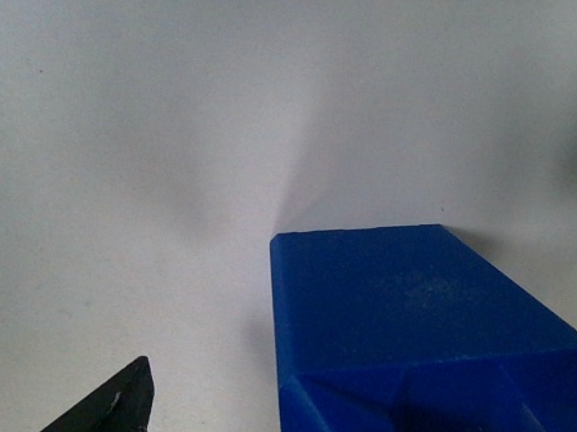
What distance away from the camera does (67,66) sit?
0.390 ft

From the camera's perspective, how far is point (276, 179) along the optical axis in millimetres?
128

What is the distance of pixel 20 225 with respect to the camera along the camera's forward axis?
0.125 m

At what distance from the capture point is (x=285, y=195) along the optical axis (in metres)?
0.129

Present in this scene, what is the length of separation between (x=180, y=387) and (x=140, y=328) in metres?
0.020

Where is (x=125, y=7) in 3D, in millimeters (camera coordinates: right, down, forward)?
(-35, -46, 117)

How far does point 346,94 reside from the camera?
0.125 m

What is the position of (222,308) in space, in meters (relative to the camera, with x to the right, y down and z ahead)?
(-0.017, 0.024, 0.134)

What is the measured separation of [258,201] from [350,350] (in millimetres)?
64

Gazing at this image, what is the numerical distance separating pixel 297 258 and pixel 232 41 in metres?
0.052

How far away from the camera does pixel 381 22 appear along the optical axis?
0.122 meters

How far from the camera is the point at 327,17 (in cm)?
12.1

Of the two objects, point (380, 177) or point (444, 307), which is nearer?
point (444, 307)

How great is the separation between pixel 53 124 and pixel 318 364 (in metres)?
0.088

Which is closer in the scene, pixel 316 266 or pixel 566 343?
pixel 566 343

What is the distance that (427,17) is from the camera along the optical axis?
0.401 ft

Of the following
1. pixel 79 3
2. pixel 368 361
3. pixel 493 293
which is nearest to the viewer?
pixel 368 361

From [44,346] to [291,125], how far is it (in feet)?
0.277

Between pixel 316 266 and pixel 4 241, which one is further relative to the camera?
pixel 4 241

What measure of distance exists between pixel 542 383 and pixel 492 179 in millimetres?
75

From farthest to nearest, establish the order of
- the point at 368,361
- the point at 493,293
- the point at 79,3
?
the point at 79,3
the point at 493,293
the point at 368,361

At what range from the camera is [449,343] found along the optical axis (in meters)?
0.071

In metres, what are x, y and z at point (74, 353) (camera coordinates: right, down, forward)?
(-0.056, 0.036, 0.134)
